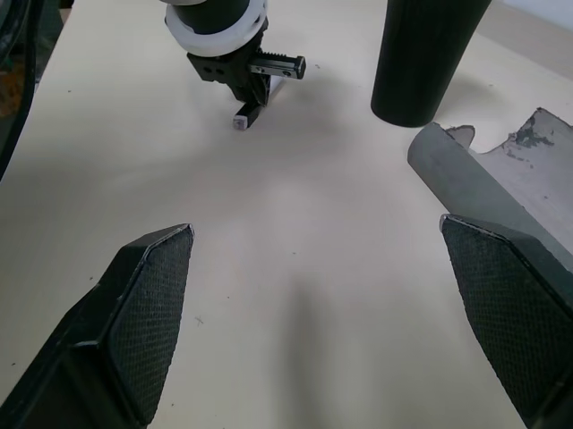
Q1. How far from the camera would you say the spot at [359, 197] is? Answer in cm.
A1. 25.2 centimetres

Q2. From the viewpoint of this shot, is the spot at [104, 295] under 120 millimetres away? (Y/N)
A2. Y

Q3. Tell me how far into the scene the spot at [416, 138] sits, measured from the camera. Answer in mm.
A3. 258 millimetres

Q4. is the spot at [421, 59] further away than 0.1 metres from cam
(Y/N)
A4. Y

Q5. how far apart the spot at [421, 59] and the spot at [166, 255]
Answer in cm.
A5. 26.5 centimetres

